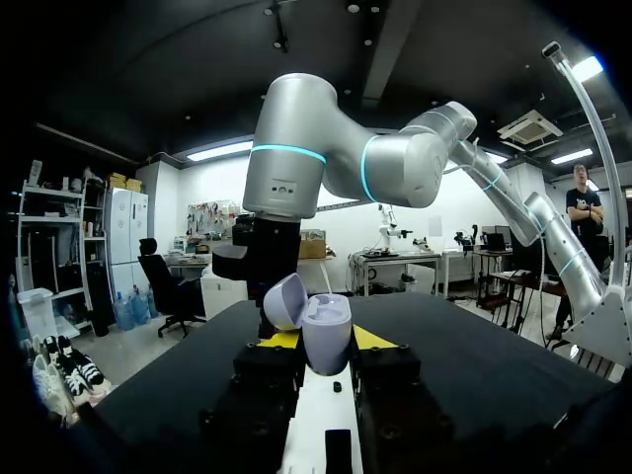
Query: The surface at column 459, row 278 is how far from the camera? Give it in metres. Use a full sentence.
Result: The surface at column 459, row 278 appears at a camera distance of 3.122 m.
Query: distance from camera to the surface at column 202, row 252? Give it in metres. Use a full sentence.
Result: Relative to the camera, the surface at column 202, row 252 sits at a depth of 2.996 m.
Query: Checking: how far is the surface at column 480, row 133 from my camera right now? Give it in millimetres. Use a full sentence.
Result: The camera sees the surface at column 480, row 133 at a depth of 2676 mm.
